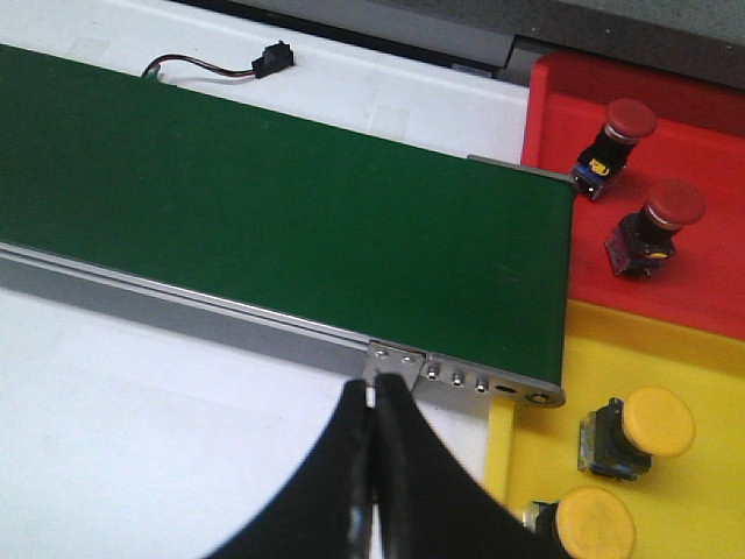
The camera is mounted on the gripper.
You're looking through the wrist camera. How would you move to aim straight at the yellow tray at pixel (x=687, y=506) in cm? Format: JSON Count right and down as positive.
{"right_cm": 19, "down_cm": 19}
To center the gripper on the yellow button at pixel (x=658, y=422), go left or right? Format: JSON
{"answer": "right"}
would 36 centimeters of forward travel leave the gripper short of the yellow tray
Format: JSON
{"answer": false}
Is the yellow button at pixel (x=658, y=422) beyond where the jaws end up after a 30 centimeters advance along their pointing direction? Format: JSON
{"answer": false}
